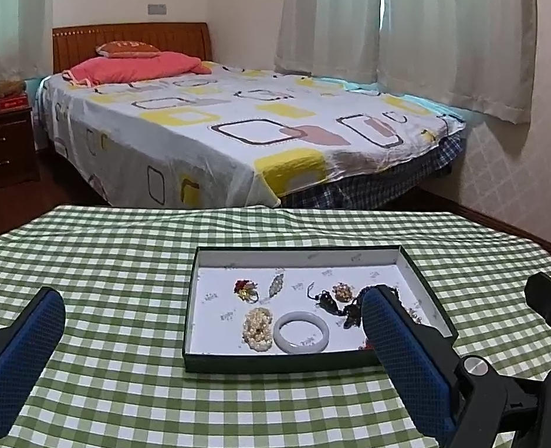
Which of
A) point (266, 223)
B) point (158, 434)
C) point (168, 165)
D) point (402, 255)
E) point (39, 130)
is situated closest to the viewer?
point (158, 434)

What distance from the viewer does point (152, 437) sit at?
0.29 m

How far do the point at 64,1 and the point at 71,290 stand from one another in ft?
7.97

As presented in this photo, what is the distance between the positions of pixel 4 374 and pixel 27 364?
0.039ft

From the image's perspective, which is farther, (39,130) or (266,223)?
(39,130)

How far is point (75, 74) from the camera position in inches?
73.71

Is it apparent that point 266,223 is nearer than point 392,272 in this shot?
No

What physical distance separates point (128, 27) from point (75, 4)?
0.46 meters

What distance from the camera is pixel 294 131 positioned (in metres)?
1.03

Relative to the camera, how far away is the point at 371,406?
1.143 ft

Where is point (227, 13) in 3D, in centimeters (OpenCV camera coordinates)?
(-33.6, -170.8, 257.2)

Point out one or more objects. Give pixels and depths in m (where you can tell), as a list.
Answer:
- dark nightstand (0, 148): 1.653 m
- shallow dark-green tray (273, 364): 0.369 m
- bed (244, 128): 1.002 m
- pale jade bangle (301, 332)

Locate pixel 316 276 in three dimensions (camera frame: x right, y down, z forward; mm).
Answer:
(63, 79, 546)

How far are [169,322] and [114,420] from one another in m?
0.16

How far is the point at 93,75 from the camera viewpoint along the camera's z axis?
6.018ft

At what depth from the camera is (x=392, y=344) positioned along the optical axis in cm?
9.8

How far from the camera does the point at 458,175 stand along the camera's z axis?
5.895ft

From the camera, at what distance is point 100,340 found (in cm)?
38.5
